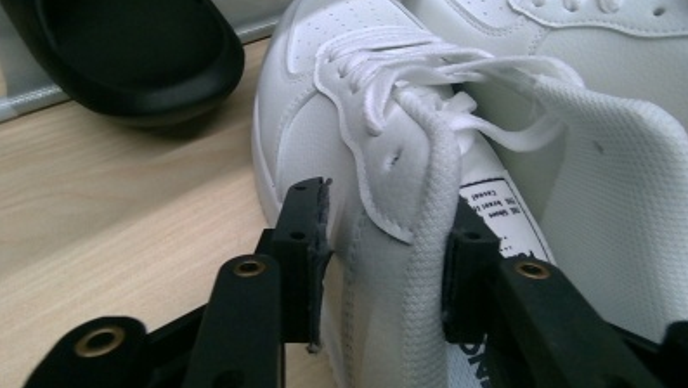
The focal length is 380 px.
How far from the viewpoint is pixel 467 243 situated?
2.98 inches

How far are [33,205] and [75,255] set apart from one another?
0.04 m

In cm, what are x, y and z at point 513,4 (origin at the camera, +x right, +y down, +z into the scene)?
(8.5, -9.5, 18.8)

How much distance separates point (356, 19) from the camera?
6.95 inches

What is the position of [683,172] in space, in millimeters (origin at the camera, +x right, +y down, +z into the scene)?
(67, -4, 75)

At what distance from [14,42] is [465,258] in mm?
296

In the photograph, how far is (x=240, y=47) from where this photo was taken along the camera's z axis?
196 millimetres

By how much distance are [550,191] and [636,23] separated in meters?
0.10

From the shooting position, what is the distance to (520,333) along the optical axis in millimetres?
61

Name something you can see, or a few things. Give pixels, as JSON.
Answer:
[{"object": "laces", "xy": [402, 97]}]

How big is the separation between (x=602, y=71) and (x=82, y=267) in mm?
239

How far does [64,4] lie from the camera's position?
0.20m

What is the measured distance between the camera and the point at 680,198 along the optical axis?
0.251 feet

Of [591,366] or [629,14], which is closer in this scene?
[591,366]

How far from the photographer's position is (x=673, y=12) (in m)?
0.15

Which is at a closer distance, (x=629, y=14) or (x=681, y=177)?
(x=681, y=177)

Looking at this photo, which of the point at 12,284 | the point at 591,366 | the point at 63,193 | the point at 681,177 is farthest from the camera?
the point at 63,193

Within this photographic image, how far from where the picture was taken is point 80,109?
20.8 cm
